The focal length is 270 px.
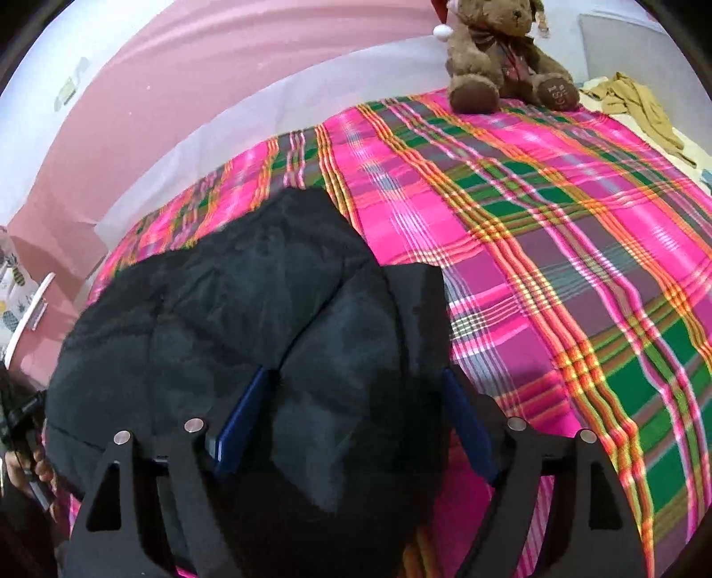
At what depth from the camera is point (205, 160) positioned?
26.88 inches

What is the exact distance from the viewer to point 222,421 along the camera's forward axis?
0.249 feet

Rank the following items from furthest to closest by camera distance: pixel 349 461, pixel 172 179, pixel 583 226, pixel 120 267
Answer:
pixel 172 179, pixel 120 267, pixel 583 226, pixel 349 461

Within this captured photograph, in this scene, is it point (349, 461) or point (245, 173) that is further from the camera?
point (245, 173)

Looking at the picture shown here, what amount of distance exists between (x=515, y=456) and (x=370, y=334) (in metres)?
0.09

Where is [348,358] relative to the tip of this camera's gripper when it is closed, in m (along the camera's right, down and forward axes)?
(-0.003, -0.010, -0.007)

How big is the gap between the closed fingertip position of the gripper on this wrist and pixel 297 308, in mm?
46

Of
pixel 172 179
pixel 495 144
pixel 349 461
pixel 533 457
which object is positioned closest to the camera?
pixel 533 457

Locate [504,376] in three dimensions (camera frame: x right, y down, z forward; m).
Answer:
(0.093, 0.048, 0.145)

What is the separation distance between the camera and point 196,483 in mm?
48

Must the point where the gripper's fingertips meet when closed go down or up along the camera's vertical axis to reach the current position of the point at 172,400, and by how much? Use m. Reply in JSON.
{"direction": "down", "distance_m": 0.020}

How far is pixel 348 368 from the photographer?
11.9 cm

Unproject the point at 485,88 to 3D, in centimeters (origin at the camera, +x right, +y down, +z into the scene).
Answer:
(26.4, -41.9, 37.7)

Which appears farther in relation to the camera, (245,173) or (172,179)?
(172,179)

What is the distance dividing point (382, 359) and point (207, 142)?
849 millimetres

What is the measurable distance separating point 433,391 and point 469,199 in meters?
0.22

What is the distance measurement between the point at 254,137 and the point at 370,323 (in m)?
0.78

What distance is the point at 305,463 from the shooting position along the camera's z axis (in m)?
0.10

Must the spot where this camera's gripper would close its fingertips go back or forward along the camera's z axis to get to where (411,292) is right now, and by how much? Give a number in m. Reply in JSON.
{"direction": "forward", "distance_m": 0.027}

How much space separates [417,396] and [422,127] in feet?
1.67

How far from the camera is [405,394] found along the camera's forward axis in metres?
0.12

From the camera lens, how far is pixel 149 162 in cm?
63.1

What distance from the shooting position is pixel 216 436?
0.222ft

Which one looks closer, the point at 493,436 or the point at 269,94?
the point at 493,436

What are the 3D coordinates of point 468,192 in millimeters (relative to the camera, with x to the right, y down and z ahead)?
(129, -119, 270)

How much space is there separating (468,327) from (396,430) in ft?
0.33

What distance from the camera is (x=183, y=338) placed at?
0.14 meters
